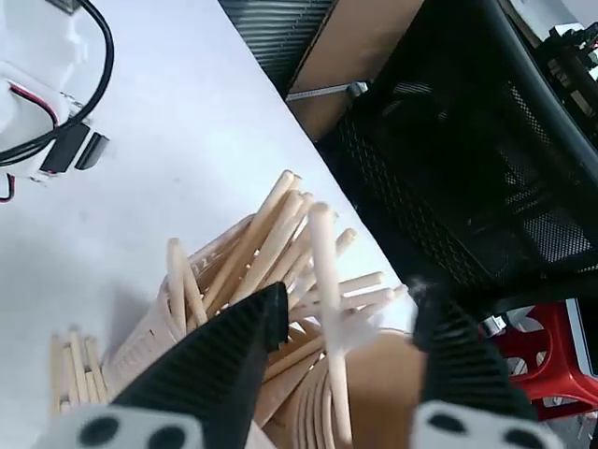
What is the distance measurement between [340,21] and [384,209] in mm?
518

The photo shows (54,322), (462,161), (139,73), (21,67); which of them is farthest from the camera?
(462,161)

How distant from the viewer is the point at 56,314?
0.882 feet

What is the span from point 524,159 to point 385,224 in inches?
10.33

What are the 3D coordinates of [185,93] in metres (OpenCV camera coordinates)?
(-0.118, -0.126, 0.406)

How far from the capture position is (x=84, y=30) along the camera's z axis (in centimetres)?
37.3

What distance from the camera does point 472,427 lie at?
73 millimetres

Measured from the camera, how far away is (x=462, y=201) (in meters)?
0.581

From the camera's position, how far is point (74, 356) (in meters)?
0.263

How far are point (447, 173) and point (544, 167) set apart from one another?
5.96 inches

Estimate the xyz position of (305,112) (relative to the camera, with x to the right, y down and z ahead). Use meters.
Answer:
(-0.008, -0.281, 1.058)

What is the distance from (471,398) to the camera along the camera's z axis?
82 mm

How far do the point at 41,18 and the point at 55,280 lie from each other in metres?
0.165

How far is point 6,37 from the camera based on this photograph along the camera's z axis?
0.190m

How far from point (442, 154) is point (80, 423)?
0.578 m

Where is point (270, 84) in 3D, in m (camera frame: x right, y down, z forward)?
(-0.043, -0.159, 0.477)

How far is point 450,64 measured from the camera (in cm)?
52.7

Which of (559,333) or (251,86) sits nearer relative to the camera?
(251,86)

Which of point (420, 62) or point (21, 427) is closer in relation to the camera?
point (21, 427)

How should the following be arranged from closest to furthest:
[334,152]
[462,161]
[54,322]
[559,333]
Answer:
[54,322] → [462,161] → [334,152] → [559,333]

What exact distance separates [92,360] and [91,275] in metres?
0.057

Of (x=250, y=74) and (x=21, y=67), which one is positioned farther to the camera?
(x=250, y=74)

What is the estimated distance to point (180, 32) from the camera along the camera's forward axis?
1.435 feet
